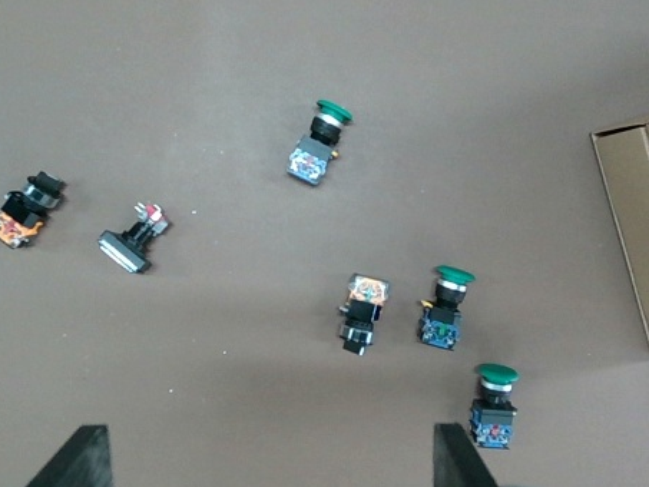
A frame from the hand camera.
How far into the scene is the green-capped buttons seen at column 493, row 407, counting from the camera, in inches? 21.6in
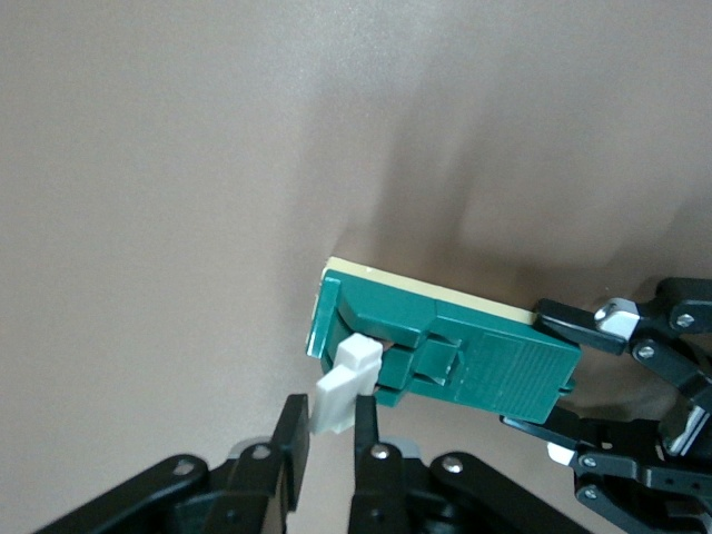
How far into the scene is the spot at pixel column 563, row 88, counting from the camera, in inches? 6.8in
